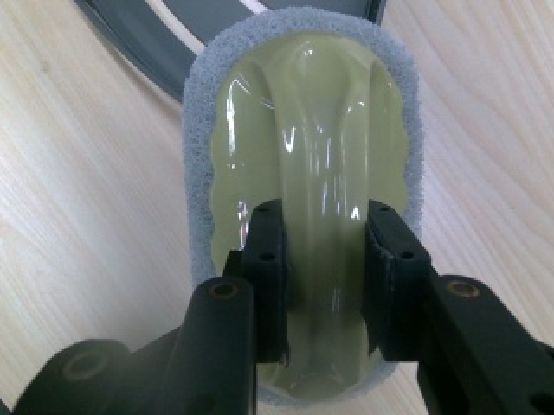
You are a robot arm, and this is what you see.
Q1. Between the surface at column 198, row 315 and the surface at column 463, row 189, how much farther out is the latter (centimeters)? Tell me briefly.
A1. 17 cm more distance.

Q2. What distance separates the surface at column 144, row 26 from the camera (centimeters)? Tell me briefly.
A2. 22 cm, roughly.

Q3. Depth of the surface at column 137, row 33 from the viewer (centimeters)? Tell me briefly.
A3. I'd say 22 cm.

